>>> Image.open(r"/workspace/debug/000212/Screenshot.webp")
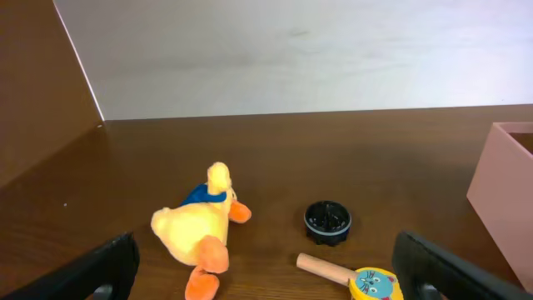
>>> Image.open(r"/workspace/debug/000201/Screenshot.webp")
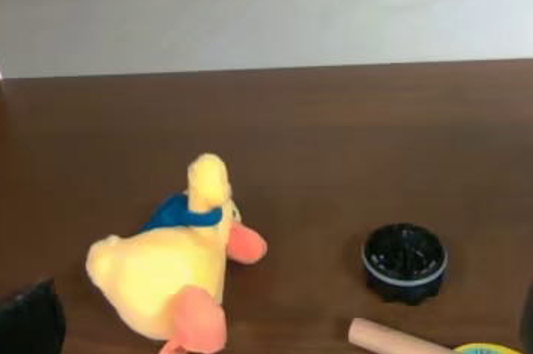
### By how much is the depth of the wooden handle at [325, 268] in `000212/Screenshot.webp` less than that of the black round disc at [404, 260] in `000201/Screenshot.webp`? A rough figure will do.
4 centimetres

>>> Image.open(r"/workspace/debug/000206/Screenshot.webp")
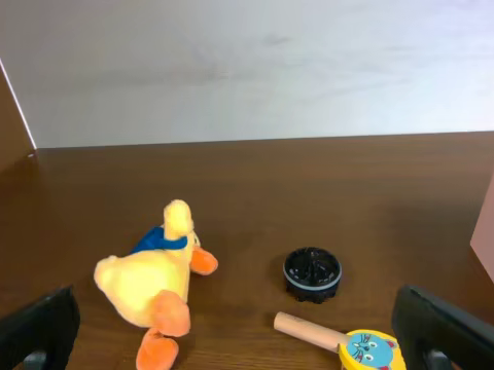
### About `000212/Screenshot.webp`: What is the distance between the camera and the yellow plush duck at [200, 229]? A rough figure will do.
27 centimetres

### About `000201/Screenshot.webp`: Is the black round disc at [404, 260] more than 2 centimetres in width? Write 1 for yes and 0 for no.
1

